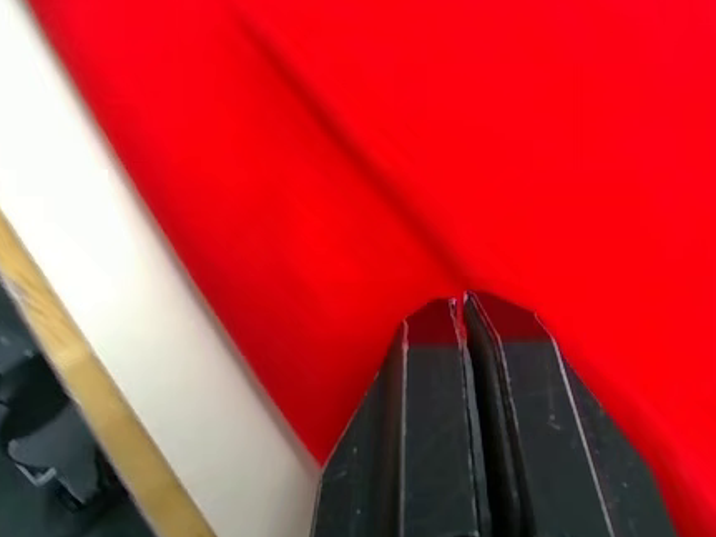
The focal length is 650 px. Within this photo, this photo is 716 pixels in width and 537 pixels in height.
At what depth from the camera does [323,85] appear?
4.69 inches

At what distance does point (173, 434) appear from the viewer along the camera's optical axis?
0.12 meters

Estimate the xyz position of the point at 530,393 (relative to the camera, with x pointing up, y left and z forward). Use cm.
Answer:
(-1.3, -1.8, 6.6)

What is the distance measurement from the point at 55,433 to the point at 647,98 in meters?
0.65

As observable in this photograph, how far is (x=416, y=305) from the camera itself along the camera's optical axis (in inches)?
4.11

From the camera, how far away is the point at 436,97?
114 millimetres

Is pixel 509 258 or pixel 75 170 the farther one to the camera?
pixel 75 170

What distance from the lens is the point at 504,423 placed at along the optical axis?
0.07 metres

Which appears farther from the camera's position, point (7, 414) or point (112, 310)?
point (7, 414)

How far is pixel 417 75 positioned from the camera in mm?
116

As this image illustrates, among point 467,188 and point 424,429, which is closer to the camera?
point 424,429

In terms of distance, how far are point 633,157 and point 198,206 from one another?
0.257 ft

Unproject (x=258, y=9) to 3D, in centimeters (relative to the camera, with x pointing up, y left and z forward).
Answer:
(5.2, 2.0, 13.0)

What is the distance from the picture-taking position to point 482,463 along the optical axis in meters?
0.06

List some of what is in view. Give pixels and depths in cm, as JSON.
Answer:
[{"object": "t-shirt", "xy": [608, 100], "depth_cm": 10.8}]

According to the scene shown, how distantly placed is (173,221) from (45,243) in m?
0.03

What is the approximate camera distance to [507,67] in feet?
0.37
